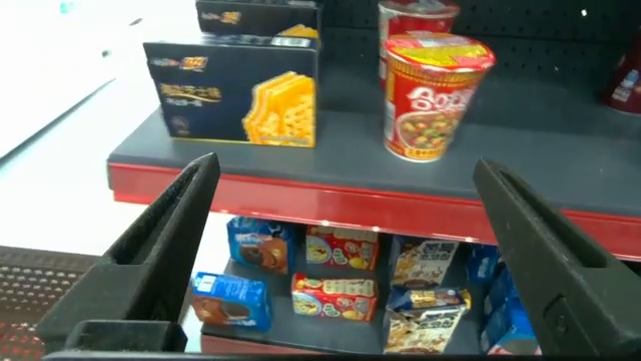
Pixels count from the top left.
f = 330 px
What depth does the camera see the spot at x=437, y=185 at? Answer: Somewhere near 11.6in.
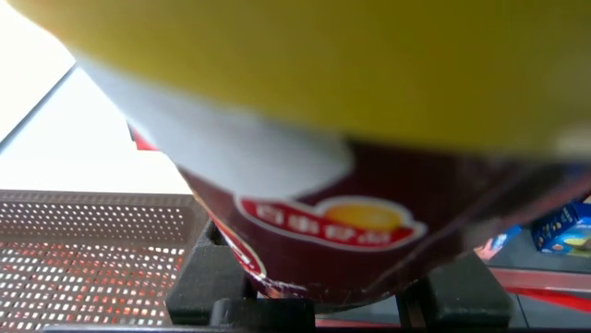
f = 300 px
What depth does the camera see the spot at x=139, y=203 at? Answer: Somewhere near 13.9in.
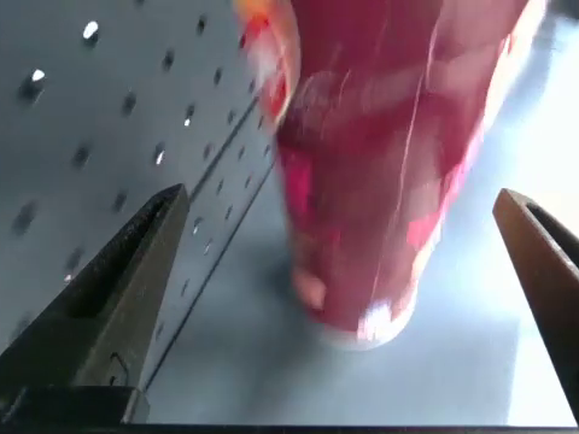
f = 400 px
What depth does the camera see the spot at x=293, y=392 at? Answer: Somewhere near 6.5in.
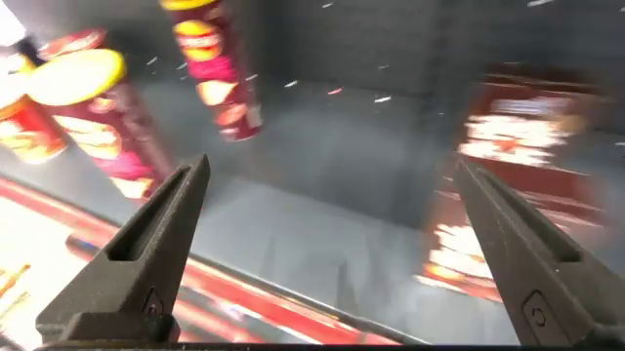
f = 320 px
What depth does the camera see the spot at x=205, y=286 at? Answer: Somewhere near 14.3in.
